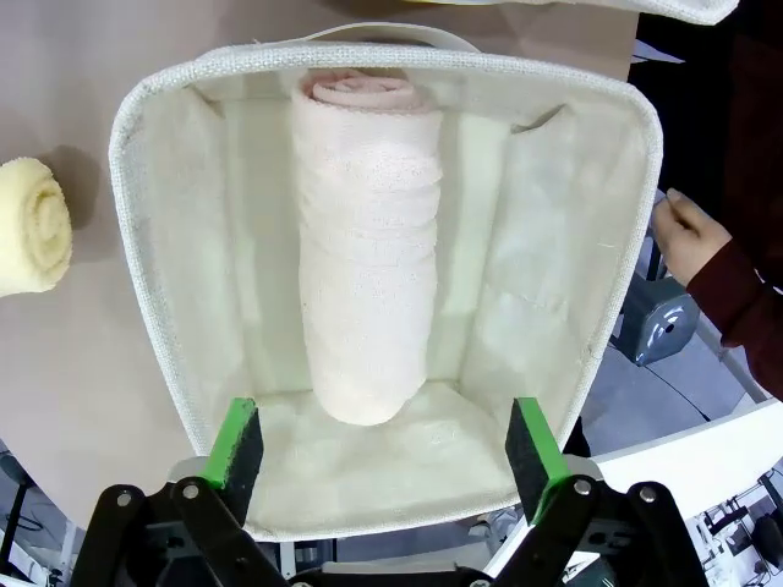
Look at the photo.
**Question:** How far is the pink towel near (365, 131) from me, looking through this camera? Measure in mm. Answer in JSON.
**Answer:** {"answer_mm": 172}

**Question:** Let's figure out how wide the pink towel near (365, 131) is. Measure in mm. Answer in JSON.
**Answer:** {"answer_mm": 67}

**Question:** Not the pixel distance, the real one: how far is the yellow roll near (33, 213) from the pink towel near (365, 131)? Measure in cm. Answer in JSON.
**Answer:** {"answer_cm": 18.5}

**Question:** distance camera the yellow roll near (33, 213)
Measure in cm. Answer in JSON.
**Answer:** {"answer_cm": 18.2}

